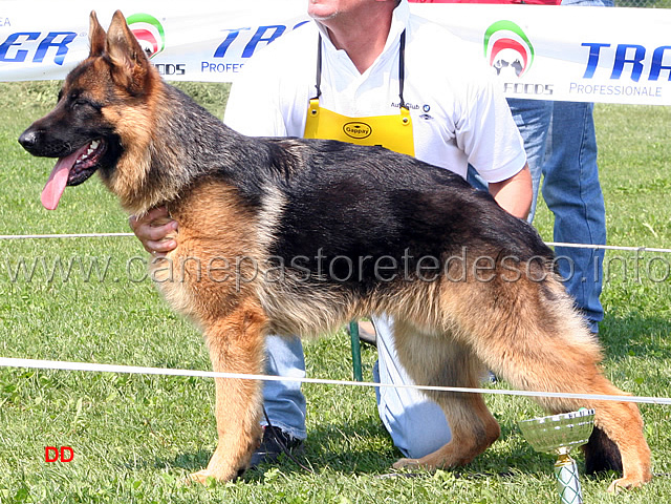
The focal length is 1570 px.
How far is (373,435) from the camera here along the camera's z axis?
25.8 ft

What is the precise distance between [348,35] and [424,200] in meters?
1.35

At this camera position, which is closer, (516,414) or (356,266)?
(356,266)

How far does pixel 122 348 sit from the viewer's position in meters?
9.72

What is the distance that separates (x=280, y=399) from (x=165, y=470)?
114 cm

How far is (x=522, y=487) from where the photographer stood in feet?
20.7

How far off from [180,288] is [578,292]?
4825mm

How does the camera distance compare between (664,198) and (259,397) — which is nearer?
(259,397)

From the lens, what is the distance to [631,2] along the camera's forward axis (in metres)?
28.2

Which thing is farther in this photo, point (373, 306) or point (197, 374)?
point (373, 306)

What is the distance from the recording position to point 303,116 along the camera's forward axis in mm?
7480

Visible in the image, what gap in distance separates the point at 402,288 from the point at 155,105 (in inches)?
47.8

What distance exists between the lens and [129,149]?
20.2ft

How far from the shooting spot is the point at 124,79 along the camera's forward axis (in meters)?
6.05

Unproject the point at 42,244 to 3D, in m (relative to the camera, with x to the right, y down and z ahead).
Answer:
(-2.70, -0.07, 14.45)

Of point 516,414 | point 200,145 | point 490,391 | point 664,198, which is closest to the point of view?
point 490,391

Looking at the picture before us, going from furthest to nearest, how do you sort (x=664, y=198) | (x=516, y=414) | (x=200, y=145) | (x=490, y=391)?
(x=664, y=198) → (x=516, y=414) → (x=200, y=145) → (x=490, y=391)

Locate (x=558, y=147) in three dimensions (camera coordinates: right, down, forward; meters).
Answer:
(1.53, -0.72, 10.80)

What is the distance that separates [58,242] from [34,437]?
24.6 ft

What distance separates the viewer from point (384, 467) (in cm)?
715

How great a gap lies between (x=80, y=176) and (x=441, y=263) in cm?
145

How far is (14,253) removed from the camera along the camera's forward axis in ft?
45.5

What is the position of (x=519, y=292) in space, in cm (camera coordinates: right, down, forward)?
(71, 16, 609)
